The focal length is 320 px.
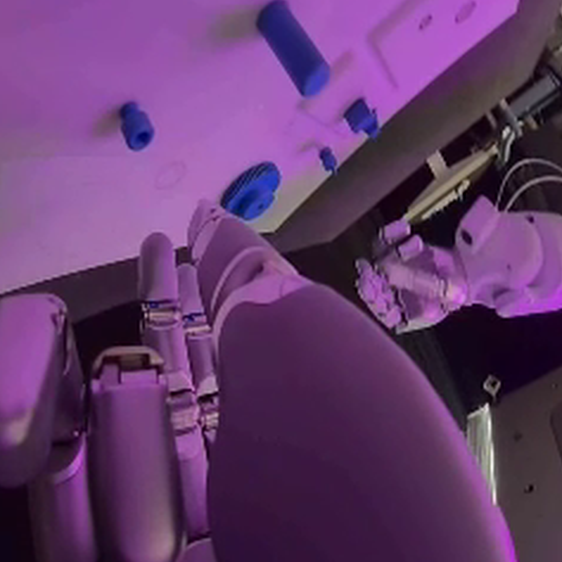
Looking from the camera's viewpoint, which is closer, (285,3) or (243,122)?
(285,3)

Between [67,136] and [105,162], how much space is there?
3.1 centimetres

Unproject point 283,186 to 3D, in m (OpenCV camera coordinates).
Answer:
(0.003, -0.084, 0.350)

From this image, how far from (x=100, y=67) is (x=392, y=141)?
0.42 m

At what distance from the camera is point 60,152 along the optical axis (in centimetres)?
12.9

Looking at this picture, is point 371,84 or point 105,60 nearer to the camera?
point 105,60

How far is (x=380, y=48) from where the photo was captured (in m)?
0.22

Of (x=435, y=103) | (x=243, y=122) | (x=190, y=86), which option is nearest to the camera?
(x=190, y=86)

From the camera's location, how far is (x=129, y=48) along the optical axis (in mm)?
114

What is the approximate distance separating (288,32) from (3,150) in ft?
0.42

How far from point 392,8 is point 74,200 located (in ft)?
0.73

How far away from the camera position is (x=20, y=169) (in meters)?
0.12

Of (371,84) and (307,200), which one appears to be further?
(307,200)

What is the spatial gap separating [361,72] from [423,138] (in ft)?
1.16

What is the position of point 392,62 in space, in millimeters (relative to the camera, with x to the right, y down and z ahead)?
(93, -150, 243)

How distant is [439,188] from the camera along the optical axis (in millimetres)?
1591

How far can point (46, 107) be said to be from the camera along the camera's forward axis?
0.11m

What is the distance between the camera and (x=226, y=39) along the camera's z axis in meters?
0.14

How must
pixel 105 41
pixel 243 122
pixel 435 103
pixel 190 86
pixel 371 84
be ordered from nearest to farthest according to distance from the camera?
pixel 105 41, pixel 190 86, pixel 243 122, pixel 371 84, pixel 435 103

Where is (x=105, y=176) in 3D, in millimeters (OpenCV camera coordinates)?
(-99, -50, 165)

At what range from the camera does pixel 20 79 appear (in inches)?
3.46

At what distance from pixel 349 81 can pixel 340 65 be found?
28 mm

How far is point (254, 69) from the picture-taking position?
0.569ft
